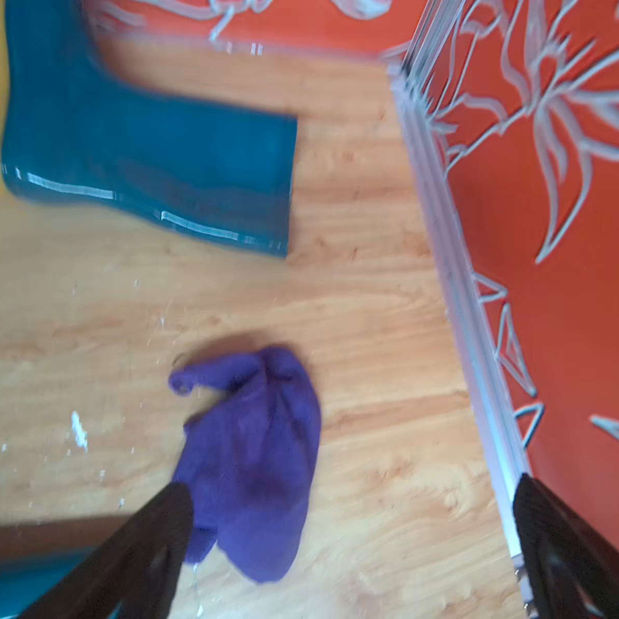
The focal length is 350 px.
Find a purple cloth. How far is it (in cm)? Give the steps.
Pixel: (246, 465)
Opposite edges: (176, 468), (315, 463)
Size in the image = sqrt((315 - 176)^2 + (468 - 463)^2) = 139 px
True size: about 11.5 cm
Distance = focal length * true size / size in the image = 350 * 11.5 / 139 = 29.0 cm
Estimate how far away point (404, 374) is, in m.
0.382
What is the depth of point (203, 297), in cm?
34.7
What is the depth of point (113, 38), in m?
0.404
